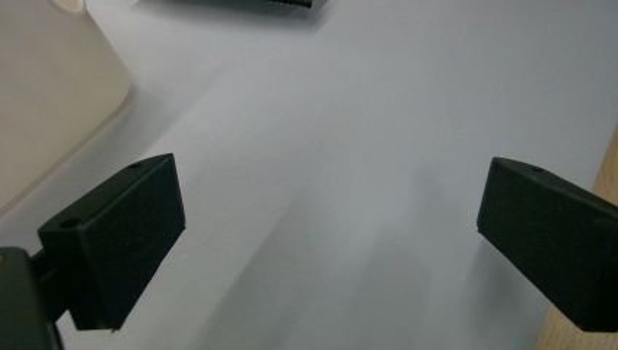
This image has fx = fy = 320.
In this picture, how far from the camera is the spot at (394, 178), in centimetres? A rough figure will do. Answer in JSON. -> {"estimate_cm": 14}
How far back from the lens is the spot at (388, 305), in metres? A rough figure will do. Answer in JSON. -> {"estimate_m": 0.11}
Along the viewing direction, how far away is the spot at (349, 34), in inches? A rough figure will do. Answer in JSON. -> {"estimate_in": 8}
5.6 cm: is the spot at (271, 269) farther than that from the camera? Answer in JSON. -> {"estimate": true}
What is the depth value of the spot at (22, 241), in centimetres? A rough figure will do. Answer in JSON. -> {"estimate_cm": 15}
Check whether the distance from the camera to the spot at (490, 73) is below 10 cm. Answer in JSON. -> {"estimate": false}
